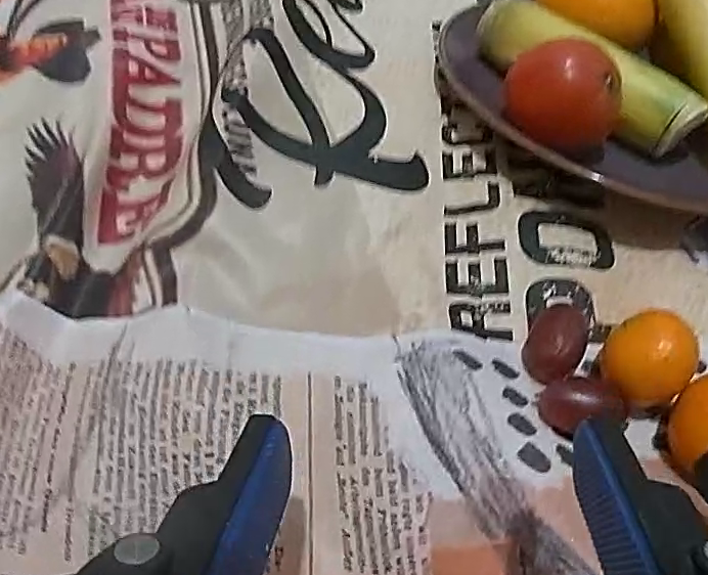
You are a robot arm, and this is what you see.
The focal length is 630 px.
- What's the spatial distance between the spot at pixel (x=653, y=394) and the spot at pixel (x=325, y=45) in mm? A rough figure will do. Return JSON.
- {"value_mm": 229}
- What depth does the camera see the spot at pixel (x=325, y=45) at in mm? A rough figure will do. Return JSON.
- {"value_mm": 305}
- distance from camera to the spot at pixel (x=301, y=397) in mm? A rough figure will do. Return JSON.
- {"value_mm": 196}
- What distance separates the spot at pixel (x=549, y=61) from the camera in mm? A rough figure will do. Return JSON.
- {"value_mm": 221}
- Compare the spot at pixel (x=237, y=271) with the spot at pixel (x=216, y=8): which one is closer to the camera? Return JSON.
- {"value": "spot at pixel (x=237, y=271)"}
